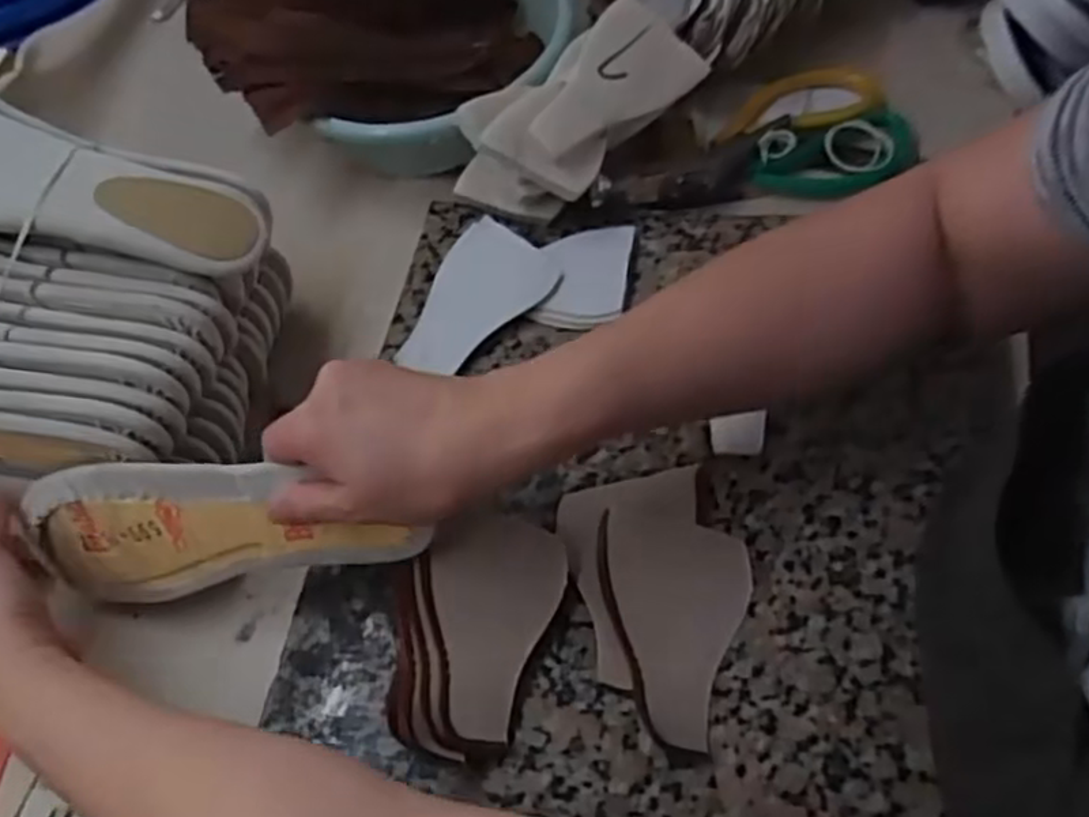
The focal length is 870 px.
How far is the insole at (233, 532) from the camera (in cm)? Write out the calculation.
Edges: (26, 532), (433, 532)
True size: about 20.5 cm
Apparent size = 433 - 26 = 407 px
Depth = focal length * true size / apparent size = 870 * 20.5 / 407 = 43.8 cm
